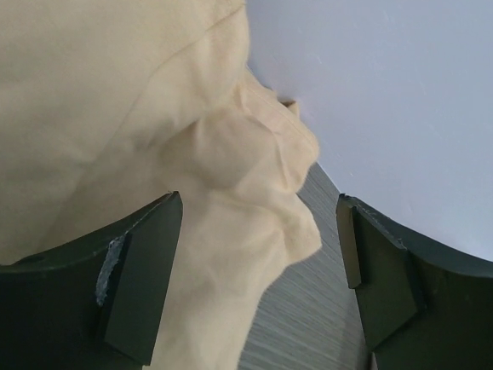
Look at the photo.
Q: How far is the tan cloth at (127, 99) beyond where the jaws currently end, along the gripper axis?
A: Something like 2.6 centimeters.
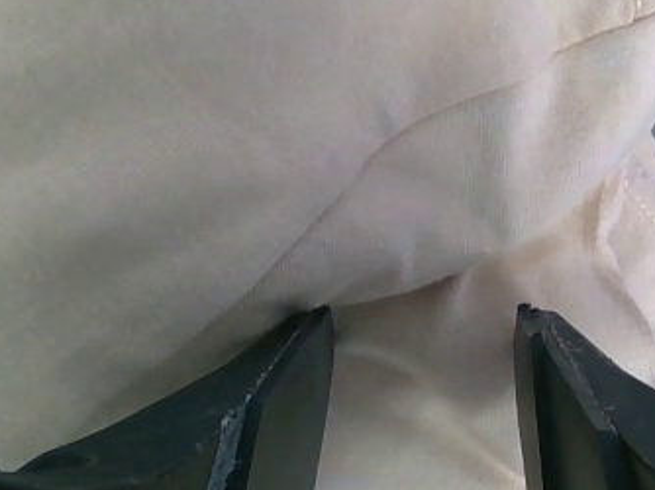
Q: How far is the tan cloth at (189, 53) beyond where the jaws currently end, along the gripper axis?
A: Something like 2.2 centimeters.
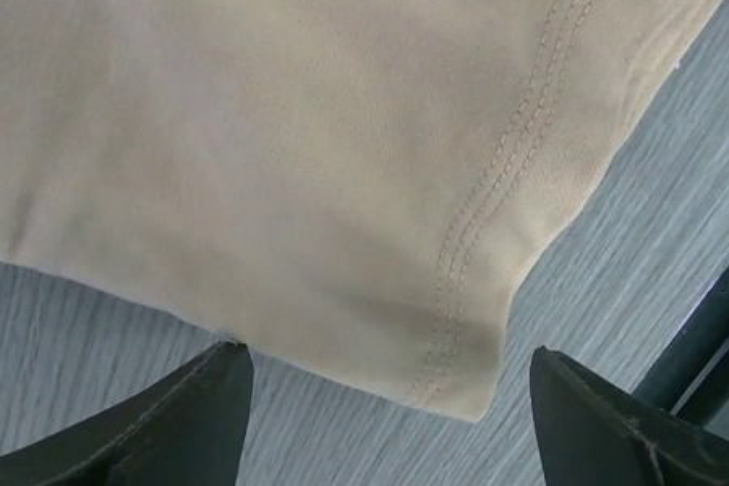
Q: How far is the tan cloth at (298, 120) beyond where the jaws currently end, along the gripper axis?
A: Something like 3.1 centimeters.
